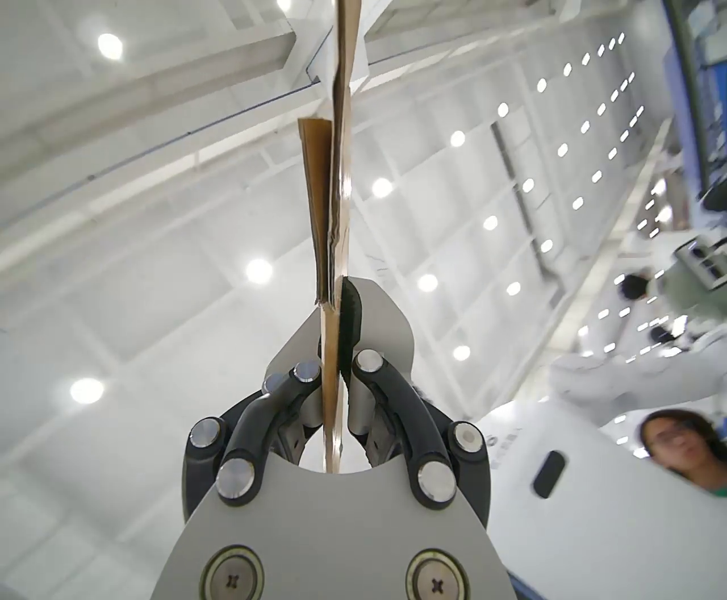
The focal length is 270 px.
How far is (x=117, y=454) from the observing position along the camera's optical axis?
2.296m

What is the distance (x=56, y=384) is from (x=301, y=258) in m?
2.185

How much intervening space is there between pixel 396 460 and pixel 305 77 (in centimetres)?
294.1

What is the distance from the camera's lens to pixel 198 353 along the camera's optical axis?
2.463m

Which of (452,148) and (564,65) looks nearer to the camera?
(452,148)

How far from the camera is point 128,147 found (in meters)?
2.020

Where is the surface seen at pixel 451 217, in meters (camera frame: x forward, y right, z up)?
(3.446, 1.388, 1.044)

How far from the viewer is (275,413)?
7.5 centimetres

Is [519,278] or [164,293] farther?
[519,278]

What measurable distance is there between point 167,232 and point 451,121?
347.8 cm

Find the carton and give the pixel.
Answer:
(334,169)

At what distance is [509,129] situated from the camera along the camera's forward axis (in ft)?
12.050

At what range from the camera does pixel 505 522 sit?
12.55 inches

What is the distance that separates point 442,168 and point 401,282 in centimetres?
156.5

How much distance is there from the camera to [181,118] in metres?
2.123

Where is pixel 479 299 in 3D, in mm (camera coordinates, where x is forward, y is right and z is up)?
(3710, 1876, -1)

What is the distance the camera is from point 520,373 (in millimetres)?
4097
